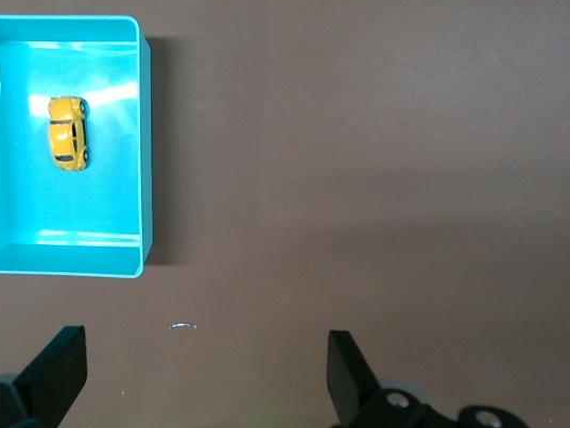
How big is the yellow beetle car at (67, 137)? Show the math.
Physical size ≈ 10.3 cm
Opposite edges: (65, 96), (70, 170)
Size in the image = √((70 - 65)² + (170 - 96)²) = 74 px
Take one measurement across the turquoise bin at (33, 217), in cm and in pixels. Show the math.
Physical size ≈ 32.4 cm
Opposite edges: (44, 16), (47, 273)
Size in the image = √((47 - 44)² + (273 - 16)²) = 257 px
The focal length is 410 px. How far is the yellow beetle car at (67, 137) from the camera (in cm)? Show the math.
Depth = focal length × physical size / size in the image = 410 × 10.3 / 74 = 57.1 cm
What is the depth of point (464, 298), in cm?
63.2
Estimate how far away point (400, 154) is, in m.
0.596
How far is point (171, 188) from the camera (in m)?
0.612
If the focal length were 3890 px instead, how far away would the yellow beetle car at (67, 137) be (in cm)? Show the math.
Depth = focal length × physical size / size in the image = 3890 × 10.3 / 74 = 541.4 cm
